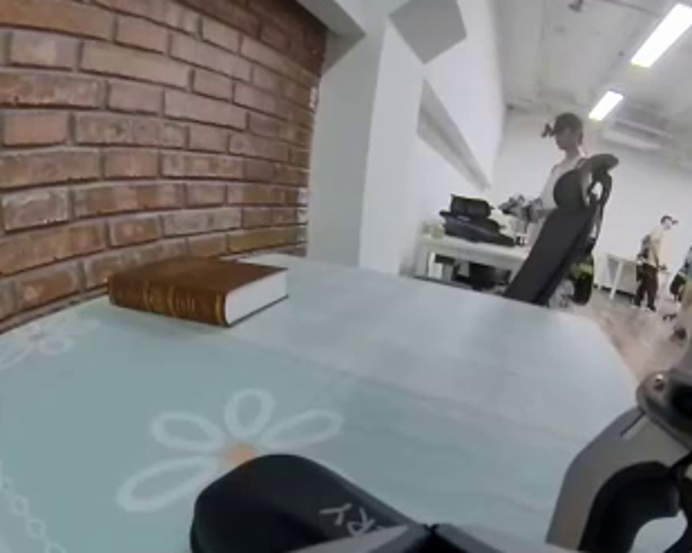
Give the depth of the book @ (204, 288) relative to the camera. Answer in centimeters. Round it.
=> roughly 42 cm
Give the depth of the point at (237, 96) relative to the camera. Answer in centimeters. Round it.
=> roughly 78 cm
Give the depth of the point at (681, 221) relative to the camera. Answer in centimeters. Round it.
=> roughly 378 cm
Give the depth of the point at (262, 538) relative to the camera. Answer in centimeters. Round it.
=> roughly 11 cm
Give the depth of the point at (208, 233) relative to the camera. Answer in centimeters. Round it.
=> roughly 78 cm
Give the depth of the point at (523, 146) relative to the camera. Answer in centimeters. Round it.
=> roughly 472 cm
